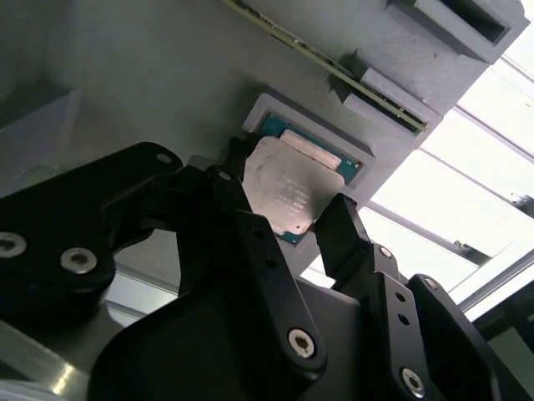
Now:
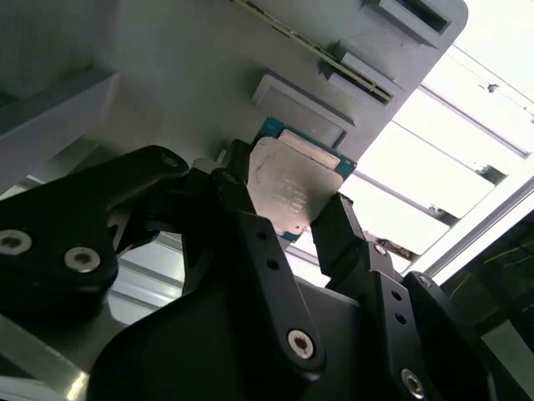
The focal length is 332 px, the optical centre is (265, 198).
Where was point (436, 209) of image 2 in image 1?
[462, 244]
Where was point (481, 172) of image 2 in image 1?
[518, 204]
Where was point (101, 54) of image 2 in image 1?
[55, 66]
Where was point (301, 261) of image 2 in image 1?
hidden
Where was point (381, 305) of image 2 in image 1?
on the gripper
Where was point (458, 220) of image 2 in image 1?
[489, 258]
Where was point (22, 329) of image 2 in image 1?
on the gripper
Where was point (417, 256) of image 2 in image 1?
hidden
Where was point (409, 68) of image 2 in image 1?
[443, 84]
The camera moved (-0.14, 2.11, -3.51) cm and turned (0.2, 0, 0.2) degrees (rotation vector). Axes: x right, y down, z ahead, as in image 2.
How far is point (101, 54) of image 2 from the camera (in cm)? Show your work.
Match in image 1: (55, 66)
Lens distortion: small
Without the rotation = (55, 66) rotated by (-0.2, 0, -0.2) degrees = (55, 68)
Parallax in x = 55 - 101 = -46 px
Pixels from centre = 55 - 265 = -210 px
Depth = (focal length * move right - pixels from centre * move ahead) / parallax = (332 * (-0.14) - (-210) * (-3.51)) / (-46) = (-46.48 - 737.1) / (-46) = -783.58 / (-46) = 17.0 cm
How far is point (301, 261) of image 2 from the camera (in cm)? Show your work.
Match in image 1: hidden, so can't triangulate
Depth ≈ 25.5 cm
